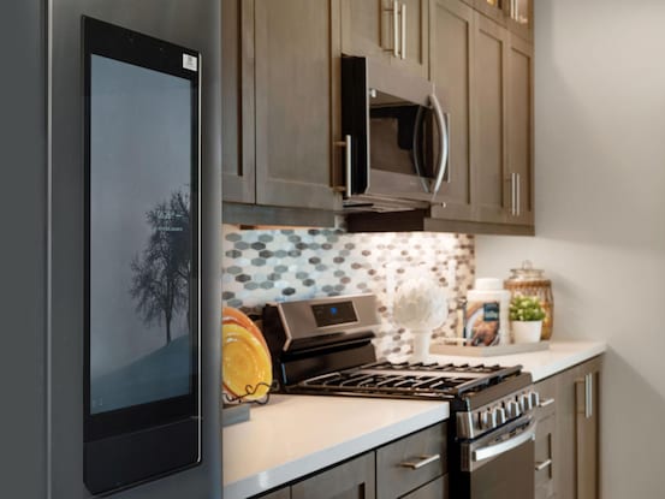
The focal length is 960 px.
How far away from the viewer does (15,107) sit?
101 cm

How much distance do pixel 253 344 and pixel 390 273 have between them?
130 cm

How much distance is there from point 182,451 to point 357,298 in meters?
1.87

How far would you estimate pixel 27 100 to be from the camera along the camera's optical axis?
1.02 m

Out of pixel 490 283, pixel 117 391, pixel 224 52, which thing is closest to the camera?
pixel 117 391

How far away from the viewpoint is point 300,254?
2958 mm

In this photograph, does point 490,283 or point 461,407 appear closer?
point 461,407

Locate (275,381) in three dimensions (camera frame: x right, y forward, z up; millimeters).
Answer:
(-159, 2693, -372)

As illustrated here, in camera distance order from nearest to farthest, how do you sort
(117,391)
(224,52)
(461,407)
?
(117,391)
(224,52)
(461,407)

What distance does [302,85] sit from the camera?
2.36 metres

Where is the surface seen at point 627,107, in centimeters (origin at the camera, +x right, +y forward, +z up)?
(121, 390, 58)

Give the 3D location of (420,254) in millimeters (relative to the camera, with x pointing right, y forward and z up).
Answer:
(345, 3754, -19)

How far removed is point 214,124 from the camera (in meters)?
1.35

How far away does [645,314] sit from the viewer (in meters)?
3.82

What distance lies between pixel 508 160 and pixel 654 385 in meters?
1.07

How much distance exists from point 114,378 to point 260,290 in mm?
1609

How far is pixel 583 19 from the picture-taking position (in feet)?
13.2

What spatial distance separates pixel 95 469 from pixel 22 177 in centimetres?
35

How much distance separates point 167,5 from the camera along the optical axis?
1256 millimetres

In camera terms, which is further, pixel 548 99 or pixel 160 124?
pixel 548 99

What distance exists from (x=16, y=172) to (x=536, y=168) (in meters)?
3.30

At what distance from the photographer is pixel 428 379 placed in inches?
108

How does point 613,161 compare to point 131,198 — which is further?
point 613,161
